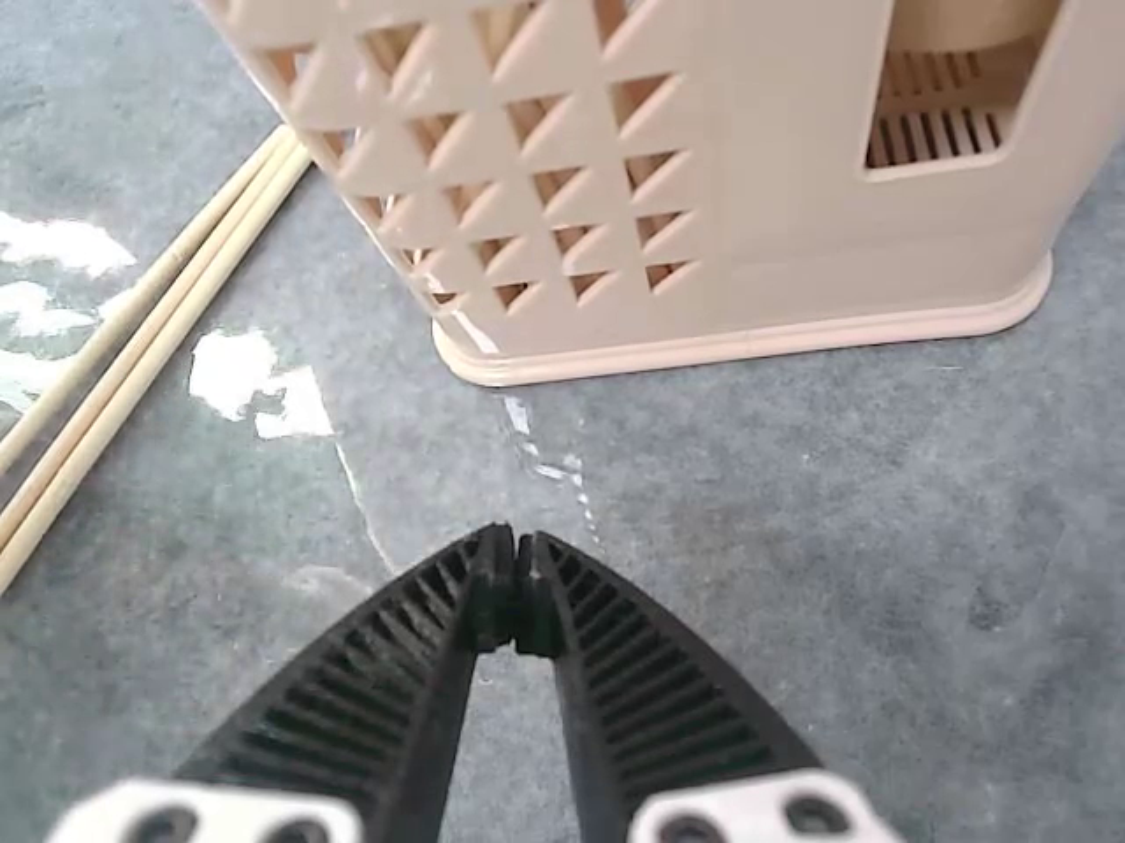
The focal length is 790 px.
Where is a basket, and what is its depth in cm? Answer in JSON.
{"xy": [791, 230], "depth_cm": 14.7}
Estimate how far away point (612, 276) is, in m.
0.16
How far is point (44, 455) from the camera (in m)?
0.21
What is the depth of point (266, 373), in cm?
21.4
